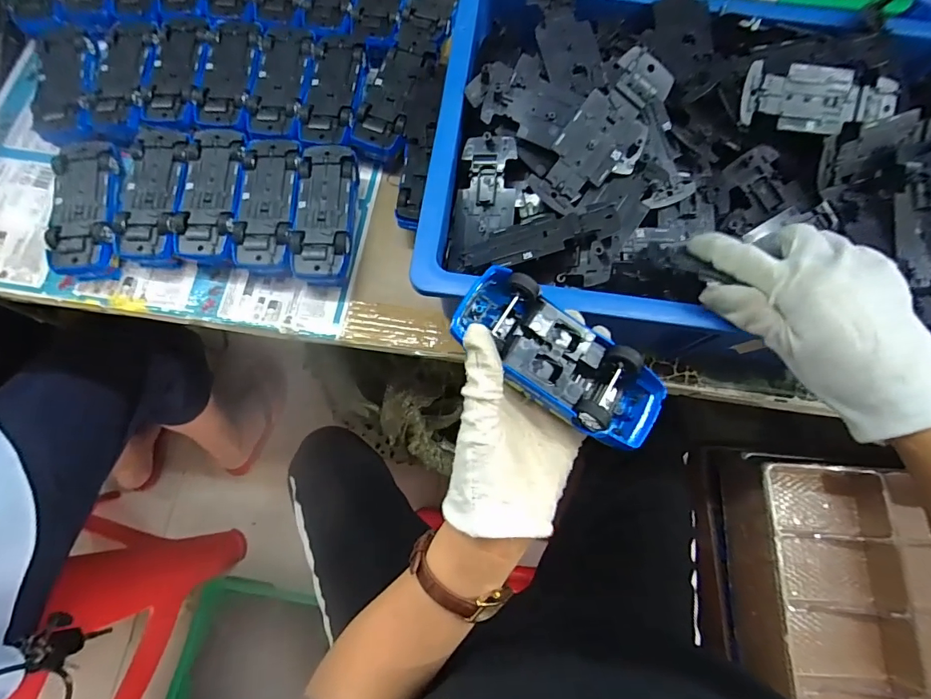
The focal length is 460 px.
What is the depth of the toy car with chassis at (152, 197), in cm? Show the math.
Edge pixels: (157, 130), (145, 265)
Actual size ~ 12.7 cm
Size in pixels = sqrt((157 - 145)**2 + (265 - 130)**2) = 136 px
Depth = focal length * actual size / size in pixels = 460 * 12.7 / 136 = 43.0 cm
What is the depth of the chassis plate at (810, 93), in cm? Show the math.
Edge pixels: (741, 91), (896, 110)
Actual size ~ 12.5 cm
Size in pixels = sqrt((896 - 741)**2 + (110 - 91)**2) = 156 px
Depth = focal length * actual size / size in pixels = 460 * 12.5 / 156 = 36.9 cm
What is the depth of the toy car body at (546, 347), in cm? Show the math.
Edge pixels: (465, 296), (654, 426)
Actual size ~ 13.8 cm
Size in pixels = sqrt((654 - 465)**2 + (426 - 296)**2) = 229 px
Depth = focal length * actual size / size in pixels = 460 * 13.8 / 229 = 27.7 cm
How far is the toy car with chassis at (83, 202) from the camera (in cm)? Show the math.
Edge pixels: (85, 142), (82, 278)
Actual size ~ 12.7 cm
Size in pixels = sqrt((85 - 82)**2 + (278 - 142)**2) = 136 px
Depth = focal length * actual size / size in pixels = 460 * 12.7 / 136 = 43.0 cm
